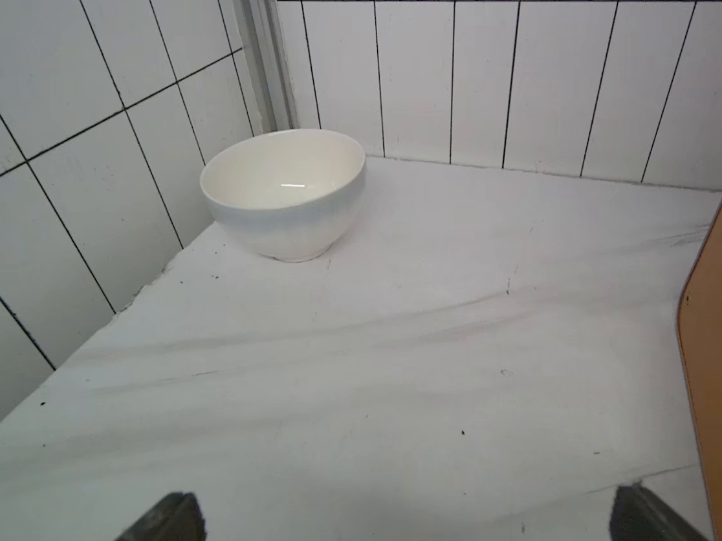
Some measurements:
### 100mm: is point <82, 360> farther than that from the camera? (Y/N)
Y

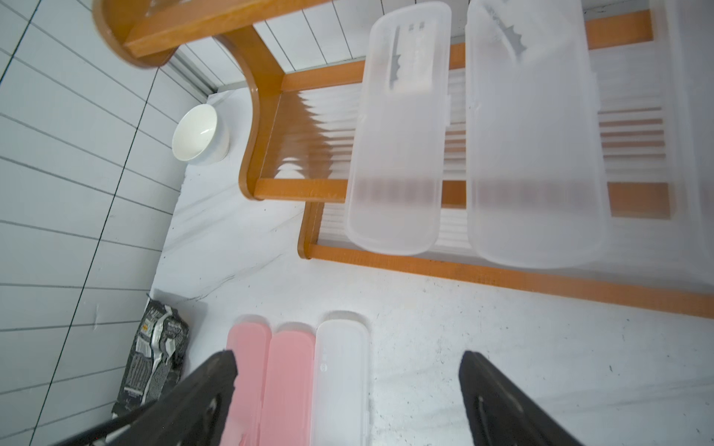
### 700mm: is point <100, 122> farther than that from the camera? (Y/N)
N

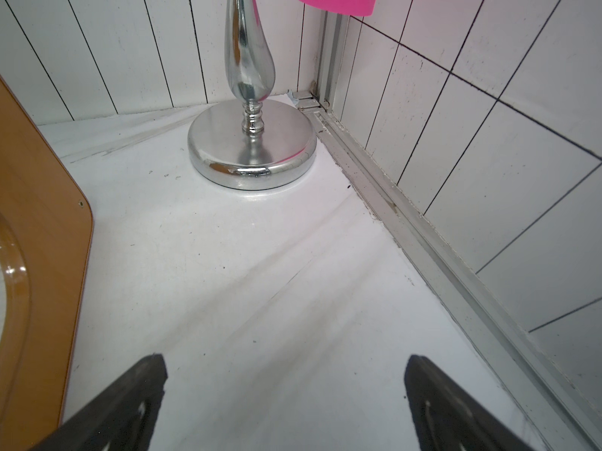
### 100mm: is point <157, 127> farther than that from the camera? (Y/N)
Y

